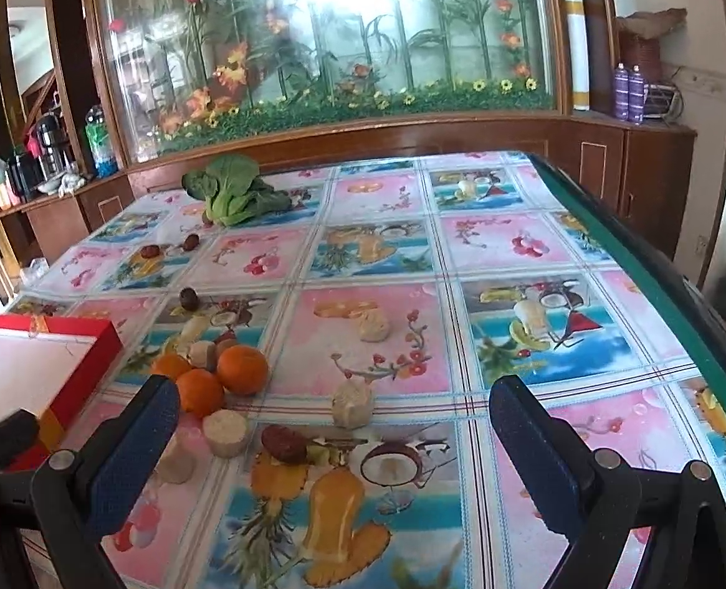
Please tell me the depth of the spot at x=283, y=251 as seen from the camera.
Around 42.9 cm
Depth estimate for the spot at x=205, y=438, please.
Around 22.0 cm
depth of the spot at x=243, y=258
Around 42.9 cm
What's the distance to the spot at x=476, y=573 from the camera position?
Around 13.6 cm
